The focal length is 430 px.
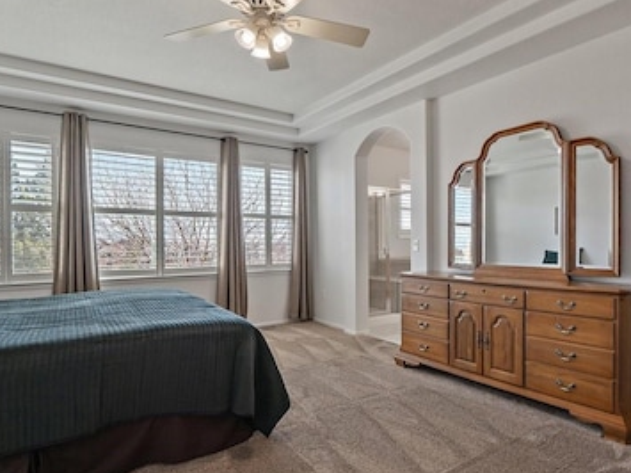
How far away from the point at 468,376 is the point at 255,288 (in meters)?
3.20

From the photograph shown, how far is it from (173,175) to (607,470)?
4.87 metres

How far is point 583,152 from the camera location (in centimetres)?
289

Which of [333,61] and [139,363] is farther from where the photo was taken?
[333,61]

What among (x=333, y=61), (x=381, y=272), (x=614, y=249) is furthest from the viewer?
(x=381, y=272)

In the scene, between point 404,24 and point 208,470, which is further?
point 404,24

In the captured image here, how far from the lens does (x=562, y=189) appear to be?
2999 mm

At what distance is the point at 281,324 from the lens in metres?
5.72

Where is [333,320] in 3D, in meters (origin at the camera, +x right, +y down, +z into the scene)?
(0.26, 1.12, 5.59)

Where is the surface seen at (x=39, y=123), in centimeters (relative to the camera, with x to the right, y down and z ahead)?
(-272, -111, 457)

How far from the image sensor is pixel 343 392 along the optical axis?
314 cm

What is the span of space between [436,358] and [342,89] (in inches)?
111

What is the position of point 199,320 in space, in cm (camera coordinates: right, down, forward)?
(-61, 46, 237)

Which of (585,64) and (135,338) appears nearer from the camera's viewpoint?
(135,338)

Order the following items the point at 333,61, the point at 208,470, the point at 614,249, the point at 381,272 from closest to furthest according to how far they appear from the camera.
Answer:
the point at 208,470
the point at 614,249
the point at 333,61
the point at 381,272

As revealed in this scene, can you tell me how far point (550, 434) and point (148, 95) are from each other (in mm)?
4518

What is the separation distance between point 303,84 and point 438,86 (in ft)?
4.44

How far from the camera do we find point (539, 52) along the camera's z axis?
10.1 ft

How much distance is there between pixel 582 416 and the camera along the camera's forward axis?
240 centimetres

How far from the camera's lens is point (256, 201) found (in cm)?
575

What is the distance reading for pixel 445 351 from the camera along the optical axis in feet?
11.0

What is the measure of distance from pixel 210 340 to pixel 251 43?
178cm

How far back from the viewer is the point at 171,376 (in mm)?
2204
